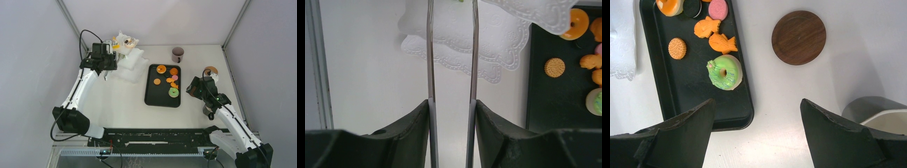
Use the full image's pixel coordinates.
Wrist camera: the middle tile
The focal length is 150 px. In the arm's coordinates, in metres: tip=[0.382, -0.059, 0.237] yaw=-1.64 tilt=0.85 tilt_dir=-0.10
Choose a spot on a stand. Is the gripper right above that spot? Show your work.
Stand: at (501, 45)
Where the gripper would land: (450, 89)
Offset right in the image ≈ 0.084 m
Offset up in the image ≈ 0.080 m
Image right, in the arm's axes = (cos(yaw), sin(yaw)) = (cos(-1.64), sin(-1.64)) = (-0.069, -0.998)
Image up, in the arm's axes = (-sin(yaw), cos(yaw)) = (0.998, -0.069)
Move = offset right · image right + offset up · image up = 0.084 · (-0.069, -0.998) + 0.080 · (0.998, -0.069) = (0.074, -0.089) m
Target = tip + move = (0.382, -0.059) + (0.074, -0.089) = (0.456, -0.148) m
Distance to move = √(0.074² + (-0.089)²) = 0.116 m
Lined up (within 0.02 m)? 0.116 ≥ 0.02, so no
